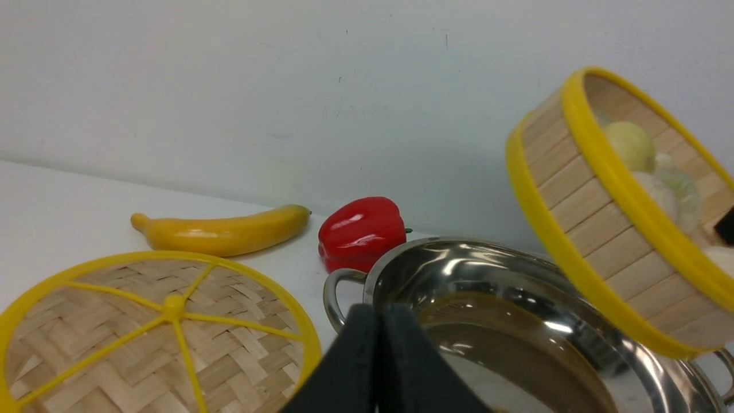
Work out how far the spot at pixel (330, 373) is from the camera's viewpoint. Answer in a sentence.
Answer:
The z-distance from the camera to the spot at pixel (330, 373) is 0.085m.
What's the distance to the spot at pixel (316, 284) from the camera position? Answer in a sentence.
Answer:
The spot at pixel (316, 284) appears at a camera distance of 0.509m.
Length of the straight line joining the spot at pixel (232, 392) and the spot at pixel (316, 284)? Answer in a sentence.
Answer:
The spot at pixel (232, 392) and the spot at pixel (316, 284) are 0.180m apart.
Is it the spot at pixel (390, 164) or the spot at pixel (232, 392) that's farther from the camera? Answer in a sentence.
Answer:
As for the spot at pixel (390, 164) and the spot at pixel (232, 392), the farther away is the spot at pixel (390, 164).
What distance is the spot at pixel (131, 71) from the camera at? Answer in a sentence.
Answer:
Relative to the camera, the spot at pixel (131, 71) sits at a depth of 0.547m.
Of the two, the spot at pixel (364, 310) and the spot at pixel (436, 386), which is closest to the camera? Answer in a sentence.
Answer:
Between the spot at pixel (364, 310) and the spot at pixel (436, 386), the one more in the foreground is the spot at pixel (436, 386).
